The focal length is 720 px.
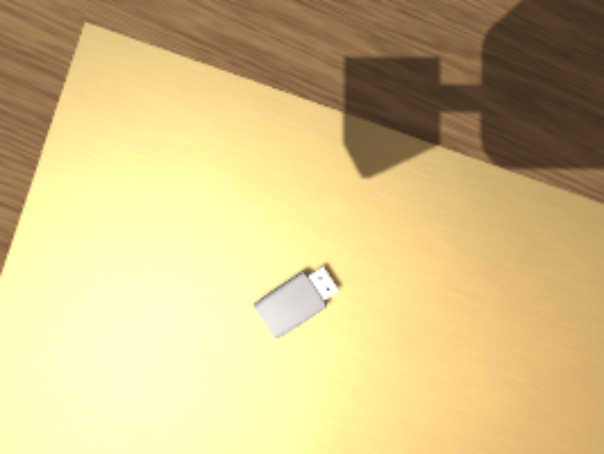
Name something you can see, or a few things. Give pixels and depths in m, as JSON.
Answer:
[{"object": "plug", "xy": [296, 300], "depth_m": 0.342}]

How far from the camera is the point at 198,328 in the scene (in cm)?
35.4

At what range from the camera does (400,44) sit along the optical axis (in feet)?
1.128

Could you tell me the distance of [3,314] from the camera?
13.99 inches

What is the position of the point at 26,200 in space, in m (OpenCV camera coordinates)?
(-0.134, -0.013, 0.352)

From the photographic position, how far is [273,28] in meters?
0.345

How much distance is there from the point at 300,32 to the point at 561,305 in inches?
7.25

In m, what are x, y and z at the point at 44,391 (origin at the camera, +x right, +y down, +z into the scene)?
(-0.127, 0.081, 0.357)

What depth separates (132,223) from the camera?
1.153ft

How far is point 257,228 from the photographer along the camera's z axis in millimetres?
350

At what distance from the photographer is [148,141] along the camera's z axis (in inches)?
13.74

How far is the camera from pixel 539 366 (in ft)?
1.151
